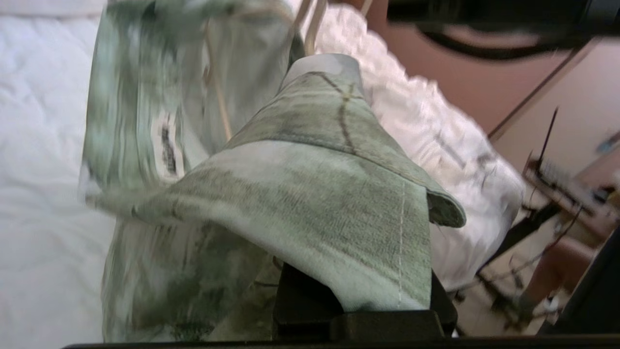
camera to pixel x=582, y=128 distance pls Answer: 236.2 centimeters
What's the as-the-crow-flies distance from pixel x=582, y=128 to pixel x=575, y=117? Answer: 10.5 centimeters
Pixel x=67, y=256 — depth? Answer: 36.7 centimeters
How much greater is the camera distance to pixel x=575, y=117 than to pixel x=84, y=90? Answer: 177.2 centimeters
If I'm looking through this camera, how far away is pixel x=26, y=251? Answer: 35.1 centimeters
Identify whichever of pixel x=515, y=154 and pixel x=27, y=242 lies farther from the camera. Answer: Pixel x=515, y=154
